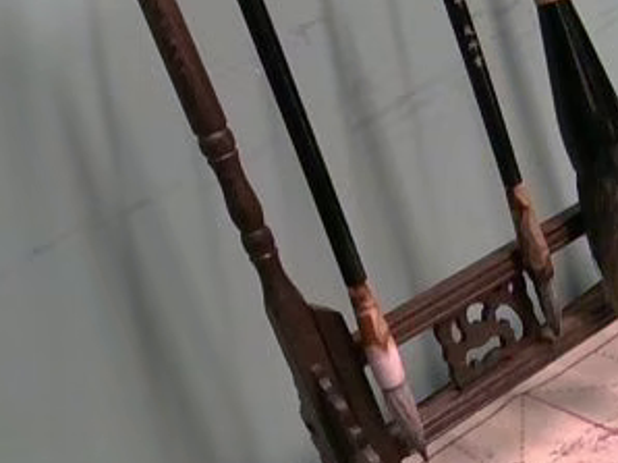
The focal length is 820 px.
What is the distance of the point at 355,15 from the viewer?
1.332 feet

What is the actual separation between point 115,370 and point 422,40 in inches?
8.83

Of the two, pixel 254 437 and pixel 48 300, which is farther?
pixel 254 437

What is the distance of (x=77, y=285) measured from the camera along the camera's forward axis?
361 millimetres

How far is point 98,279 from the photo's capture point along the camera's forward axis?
36.5cm

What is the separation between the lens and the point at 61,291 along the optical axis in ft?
1.174

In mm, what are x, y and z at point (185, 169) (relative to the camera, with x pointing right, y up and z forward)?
(-58, 29, 377)

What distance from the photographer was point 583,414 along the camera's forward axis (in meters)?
0.380

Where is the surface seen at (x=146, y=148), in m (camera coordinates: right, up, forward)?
(-0.075, 0.038, 0.367)

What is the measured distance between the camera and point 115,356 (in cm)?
37.1

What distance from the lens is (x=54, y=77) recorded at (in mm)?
347

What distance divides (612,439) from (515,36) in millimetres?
210

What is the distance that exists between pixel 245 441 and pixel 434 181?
0.535 feet

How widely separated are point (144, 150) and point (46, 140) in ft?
0.145

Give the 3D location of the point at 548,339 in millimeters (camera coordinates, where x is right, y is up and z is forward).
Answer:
(92, -41, 331)

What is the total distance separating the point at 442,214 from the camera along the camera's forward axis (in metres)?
0.438

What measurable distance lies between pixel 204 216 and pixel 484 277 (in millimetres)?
130

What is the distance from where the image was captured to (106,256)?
14.39 inches

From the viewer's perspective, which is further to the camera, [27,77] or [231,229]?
[231,229]

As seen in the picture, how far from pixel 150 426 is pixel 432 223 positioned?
17.6cm
